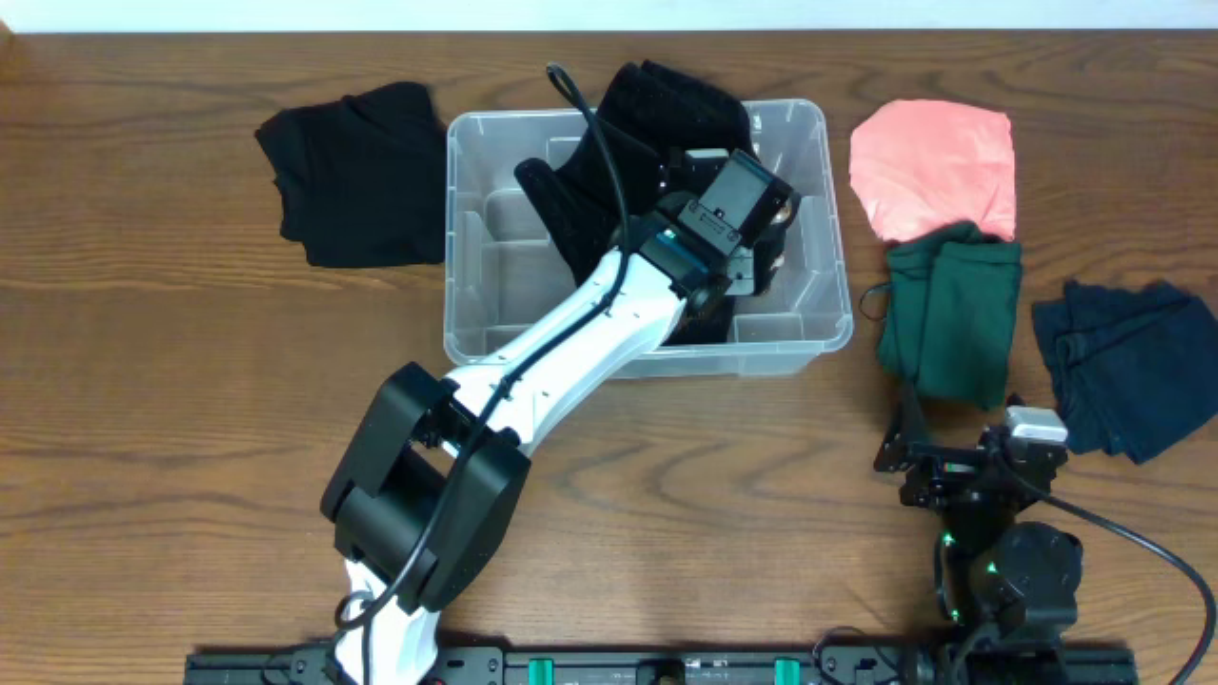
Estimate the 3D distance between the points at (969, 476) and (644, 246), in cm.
32.6
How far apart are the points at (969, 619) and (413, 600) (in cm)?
41.5
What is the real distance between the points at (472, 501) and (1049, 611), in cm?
38.9
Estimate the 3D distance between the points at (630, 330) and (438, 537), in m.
0.174
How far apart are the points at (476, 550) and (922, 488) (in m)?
0.394
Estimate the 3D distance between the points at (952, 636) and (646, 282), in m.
0.400
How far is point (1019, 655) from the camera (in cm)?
65.6
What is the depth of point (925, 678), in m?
0.701
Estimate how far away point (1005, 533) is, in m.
0.597
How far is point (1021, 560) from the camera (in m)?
0.587
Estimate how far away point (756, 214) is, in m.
0.656
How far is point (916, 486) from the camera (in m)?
0.710
